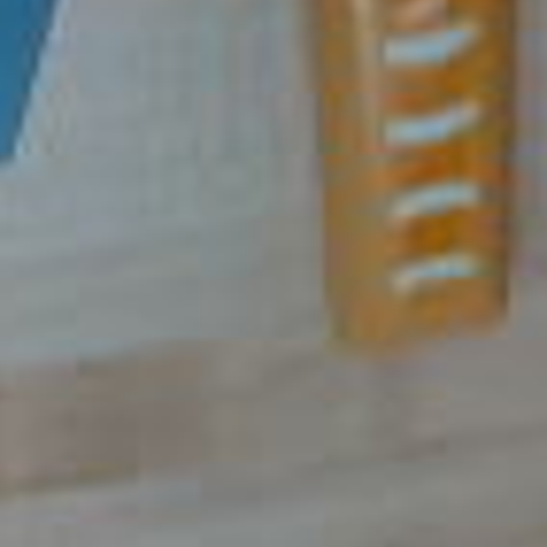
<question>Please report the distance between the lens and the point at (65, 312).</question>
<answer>Approximately 0.252 metres</answer>
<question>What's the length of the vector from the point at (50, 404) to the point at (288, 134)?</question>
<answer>Approximately 0.089 metres</answer>
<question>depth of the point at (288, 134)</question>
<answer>Approximately 0.239 metres</answer>
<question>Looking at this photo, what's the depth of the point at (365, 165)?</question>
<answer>Approximately 0.224 metres</answer>
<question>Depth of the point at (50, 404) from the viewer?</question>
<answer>Approximately 0.263 metres</answer>
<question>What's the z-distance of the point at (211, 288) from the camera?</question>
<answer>Approximately 0.253 metres</answer>
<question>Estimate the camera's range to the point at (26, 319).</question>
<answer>Approximately 0.251 metres</answer>
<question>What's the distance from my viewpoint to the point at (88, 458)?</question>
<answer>Approximately 0.271 metres</answer>
